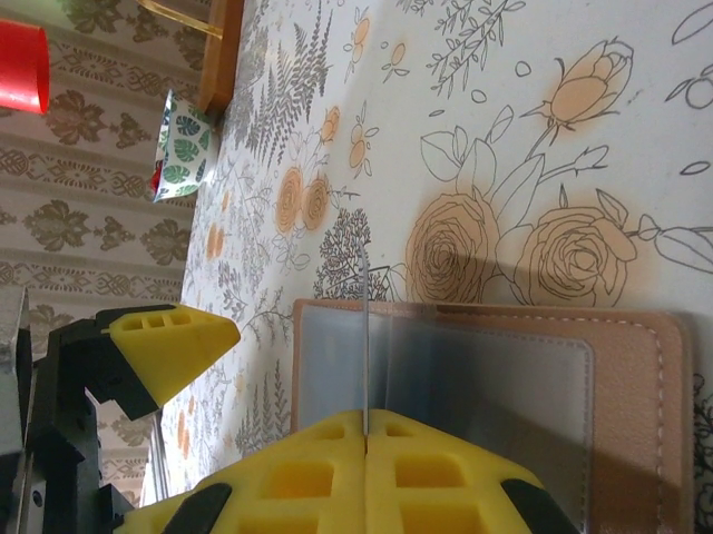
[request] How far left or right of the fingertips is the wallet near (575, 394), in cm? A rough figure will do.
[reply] right by 4 centimeters
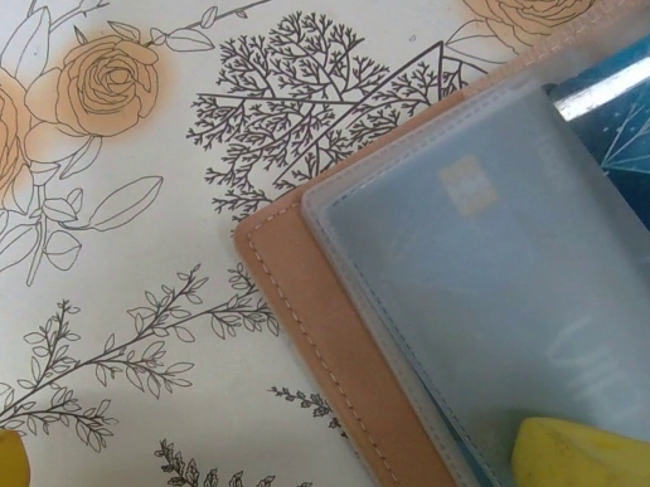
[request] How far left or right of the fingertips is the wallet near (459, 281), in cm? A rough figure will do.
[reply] right by 4 centimeters
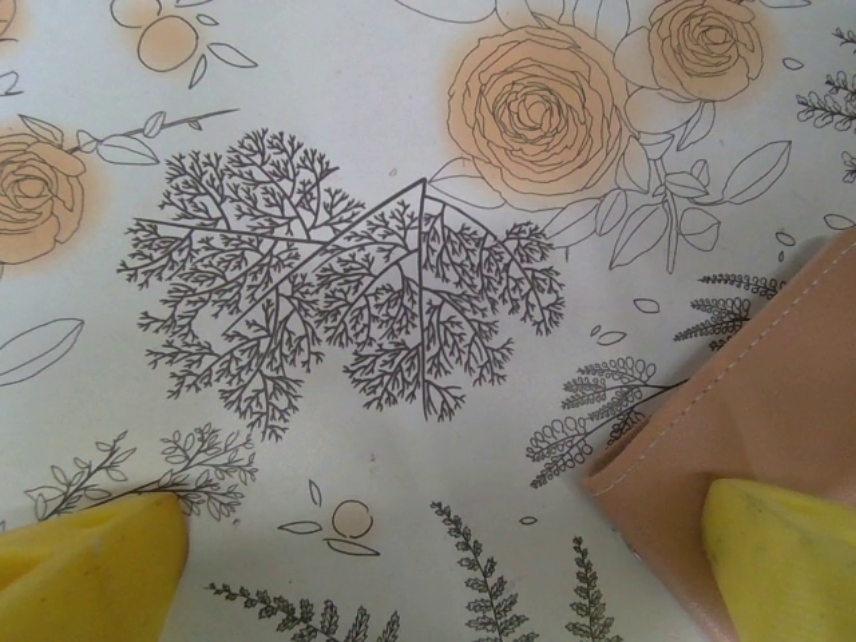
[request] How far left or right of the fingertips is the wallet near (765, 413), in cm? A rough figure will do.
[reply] right by 6 centimeters
